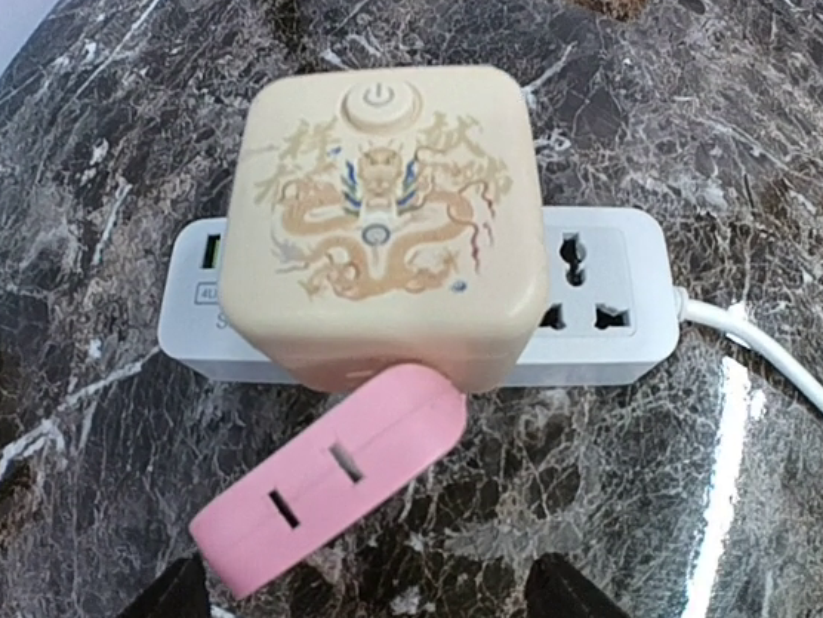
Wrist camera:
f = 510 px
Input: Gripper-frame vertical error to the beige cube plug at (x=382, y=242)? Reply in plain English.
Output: For the arm to point straight at the beige cube plug at (x=382, y=242), its up/down shift in the gripper frame is 7 centimeters up.
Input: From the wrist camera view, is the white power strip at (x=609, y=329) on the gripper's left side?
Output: no
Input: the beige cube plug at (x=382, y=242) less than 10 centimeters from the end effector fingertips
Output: yes
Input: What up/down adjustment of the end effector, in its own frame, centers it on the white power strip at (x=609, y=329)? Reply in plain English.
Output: The TCP, moving up or down in the tool frame to center on the white power strip at (x=609, y=329), needs to go 3 centimeters up.
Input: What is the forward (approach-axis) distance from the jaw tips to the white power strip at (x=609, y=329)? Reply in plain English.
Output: The approach depth from the fingertips to the white power strip at (x=609, y=329) is about 5 centimeters.
